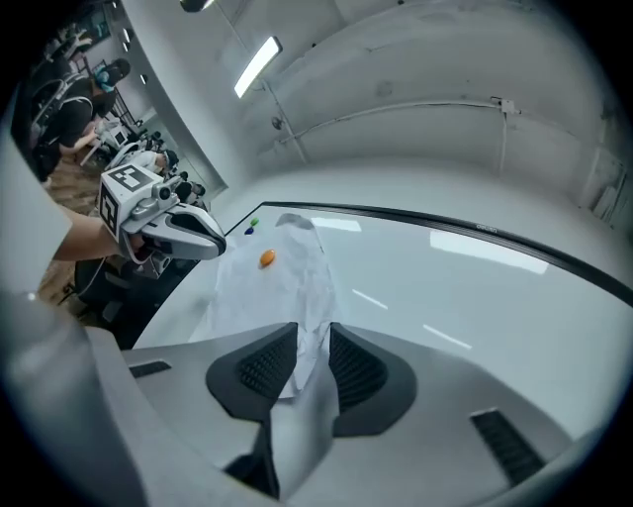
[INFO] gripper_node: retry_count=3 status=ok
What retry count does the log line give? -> The log line gives a retry count of 3.
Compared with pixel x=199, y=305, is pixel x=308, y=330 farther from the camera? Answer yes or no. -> No
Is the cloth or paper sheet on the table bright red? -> No, it's white.
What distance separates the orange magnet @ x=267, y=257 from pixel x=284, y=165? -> 310.6 cm
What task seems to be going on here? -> Handling small items with hand-held grippers
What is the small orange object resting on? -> The orange object is on a white sheet that lies on the table.
